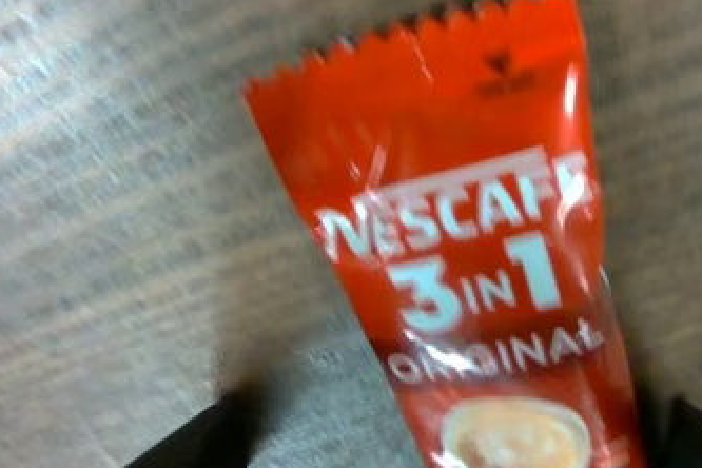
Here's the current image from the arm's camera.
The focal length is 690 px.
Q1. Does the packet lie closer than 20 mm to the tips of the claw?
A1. Nope

